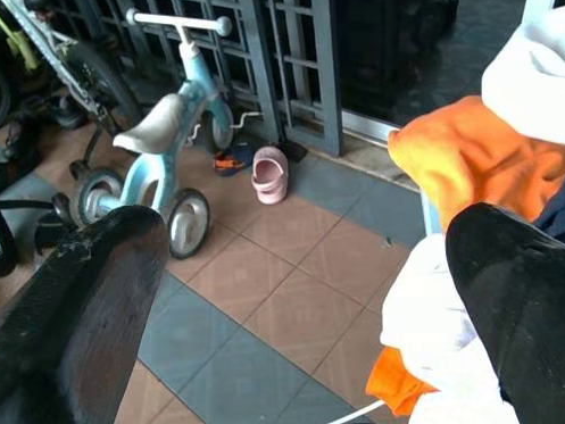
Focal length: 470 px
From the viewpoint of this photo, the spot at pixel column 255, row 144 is 1.38 m away.
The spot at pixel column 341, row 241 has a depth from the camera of 1.11 m.
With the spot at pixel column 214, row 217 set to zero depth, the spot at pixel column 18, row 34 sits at 0.36 m.
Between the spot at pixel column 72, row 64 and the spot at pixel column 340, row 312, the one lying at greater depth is the spot at pixel column 72, row 64.
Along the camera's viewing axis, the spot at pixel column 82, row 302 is 0.06 m out.
